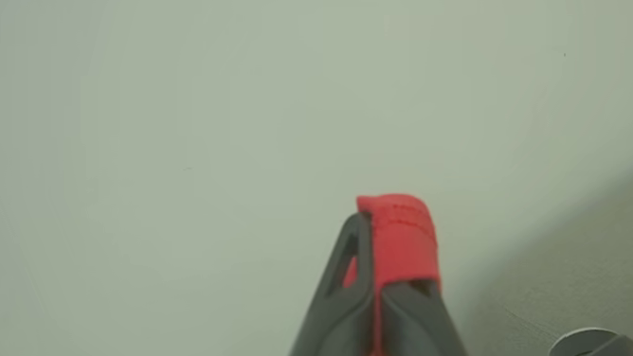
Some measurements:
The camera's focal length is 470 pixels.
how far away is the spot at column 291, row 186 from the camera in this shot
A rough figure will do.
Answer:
57 centimeters
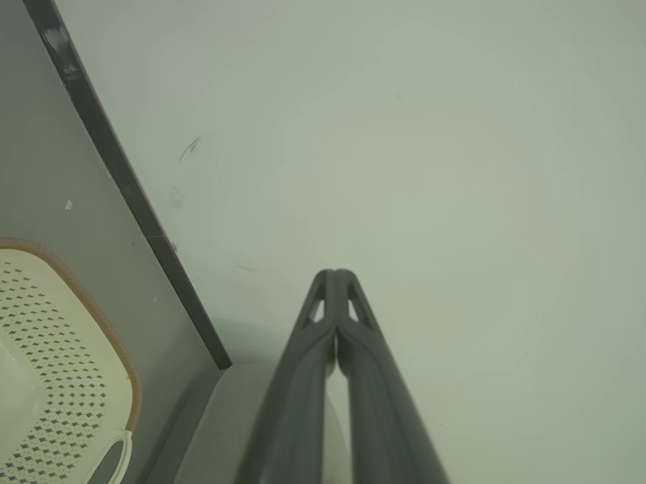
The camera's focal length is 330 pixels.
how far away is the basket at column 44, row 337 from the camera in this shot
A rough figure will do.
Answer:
42 centimeters
